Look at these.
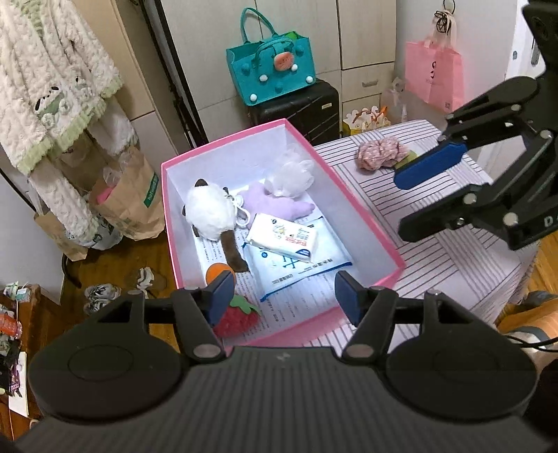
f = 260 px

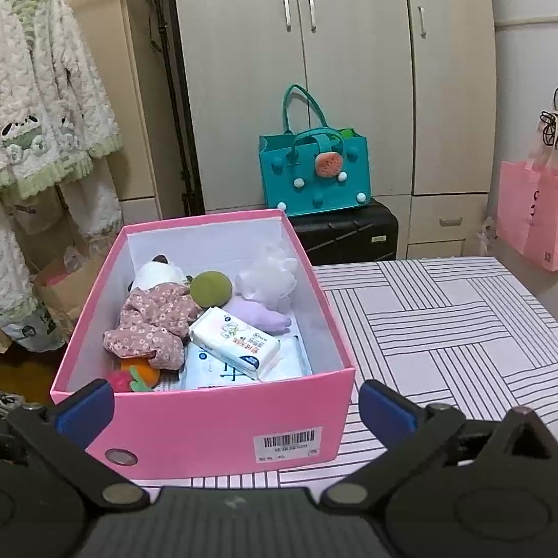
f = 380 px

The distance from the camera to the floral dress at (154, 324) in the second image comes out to 0.378 metres.
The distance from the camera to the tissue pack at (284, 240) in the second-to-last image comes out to 0.327 metres.
